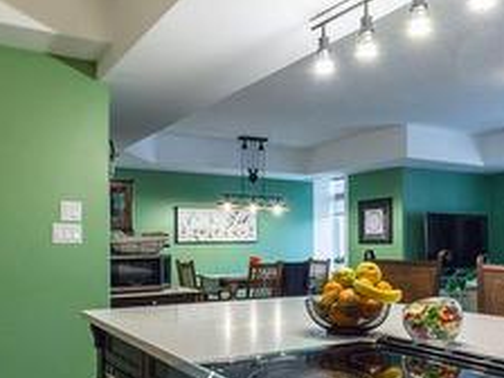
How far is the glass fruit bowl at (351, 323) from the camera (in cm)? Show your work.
Endpoints: (304, 303), (390, 312)
Real size ~ 26.6 cm
Size in the image = sqrt((390 - 304)**2 + (312 - 303)**2) = 86 px
Focal length ~ 510 px
Distance = focal length * real size / size in the image = 510 * 26.6 / 86 = 157.7 cm
